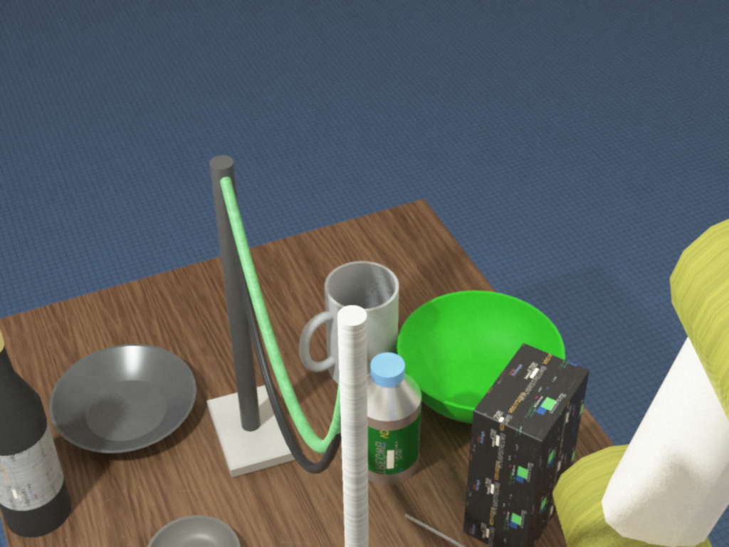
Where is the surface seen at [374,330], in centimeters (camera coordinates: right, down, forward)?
(0.9, 5.5, 110.8)

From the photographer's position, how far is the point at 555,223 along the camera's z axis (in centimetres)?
235.1

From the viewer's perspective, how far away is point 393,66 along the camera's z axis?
2.802m

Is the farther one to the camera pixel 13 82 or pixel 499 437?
pixel 13 82

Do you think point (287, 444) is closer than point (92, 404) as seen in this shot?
Yes

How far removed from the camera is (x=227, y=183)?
2.952 ft

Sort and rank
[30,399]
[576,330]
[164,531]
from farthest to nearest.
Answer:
[576,330], [164,531], [30,399]

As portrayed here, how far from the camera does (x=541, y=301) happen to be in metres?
2.178

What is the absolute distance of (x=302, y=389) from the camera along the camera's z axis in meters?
1.164

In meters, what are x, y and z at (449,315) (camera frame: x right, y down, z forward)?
(0.088, 0.043, 1.192)

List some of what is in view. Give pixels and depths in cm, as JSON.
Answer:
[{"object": "plate", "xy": [122, 398], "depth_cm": 115.1}, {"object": "bowl", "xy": [469, 346], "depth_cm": 119.5}]

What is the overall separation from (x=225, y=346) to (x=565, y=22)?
6.564 ft

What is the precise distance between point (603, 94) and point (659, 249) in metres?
0.560

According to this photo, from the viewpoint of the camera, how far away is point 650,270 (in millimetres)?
2242

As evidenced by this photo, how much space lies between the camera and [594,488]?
32.89 inches

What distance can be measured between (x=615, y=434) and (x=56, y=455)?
1162 millimetres

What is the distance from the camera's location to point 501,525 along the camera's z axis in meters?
0.994

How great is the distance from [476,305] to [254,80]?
5.543 ft
